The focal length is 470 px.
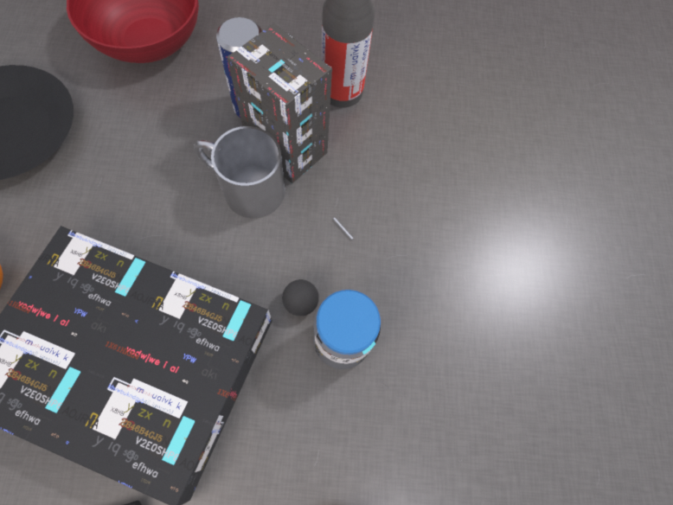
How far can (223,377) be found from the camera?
0.475m

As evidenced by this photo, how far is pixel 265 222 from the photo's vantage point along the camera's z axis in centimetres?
60.0

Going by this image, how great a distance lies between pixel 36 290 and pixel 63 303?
34 mm

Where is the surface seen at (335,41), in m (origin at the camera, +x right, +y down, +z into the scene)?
(-0.002, -0.254, 0.563)

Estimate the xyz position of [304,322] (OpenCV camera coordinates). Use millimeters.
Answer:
(-39, 83, 556)

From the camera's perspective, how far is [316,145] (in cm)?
59.6

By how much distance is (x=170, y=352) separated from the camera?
1.578 ft

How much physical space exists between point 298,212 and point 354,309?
199mm

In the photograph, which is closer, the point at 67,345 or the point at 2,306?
the point at 67,345

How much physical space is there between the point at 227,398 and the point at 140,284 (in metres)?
0.155

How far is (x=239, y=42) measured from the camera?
0.532m

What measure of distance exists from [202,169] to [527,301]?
451mm

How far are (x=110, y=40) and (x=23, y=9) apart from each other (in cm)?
15.6

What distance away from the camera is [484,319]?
568 millimetres

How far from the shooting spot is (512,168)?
0.648m

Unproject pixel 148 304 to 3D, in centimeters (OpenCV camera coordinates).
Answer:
(-20.0, 5.6, 49.7)

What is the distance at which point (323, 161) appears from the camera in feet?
2.090

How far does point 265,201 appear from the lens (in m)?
0.570

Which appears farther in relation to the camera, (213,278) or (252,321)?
(213,278)

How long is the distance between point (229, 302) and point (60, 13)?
0.551m
